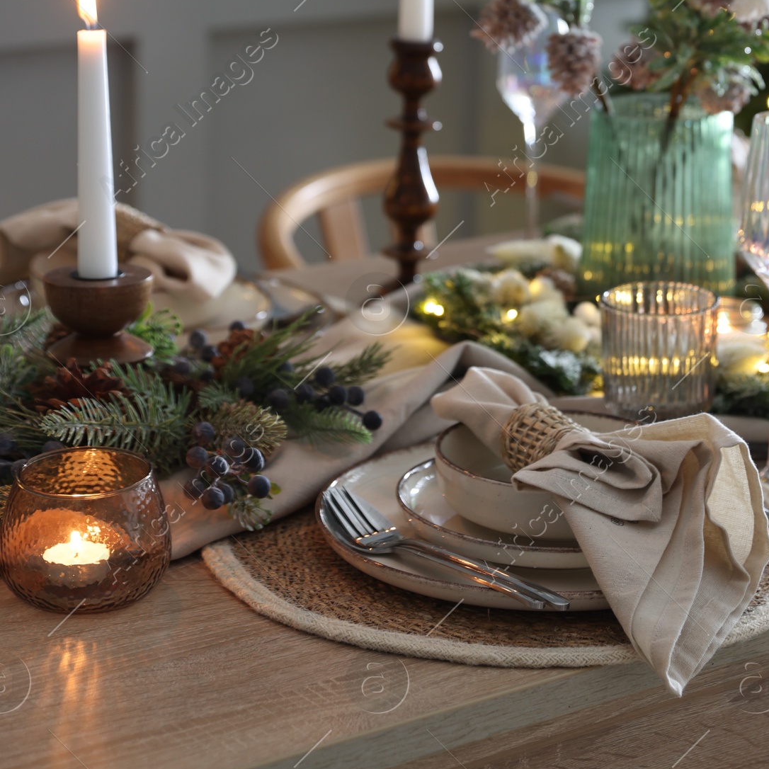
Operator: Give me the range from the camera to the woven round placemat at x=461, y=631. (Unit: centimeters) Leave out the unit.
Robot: 139
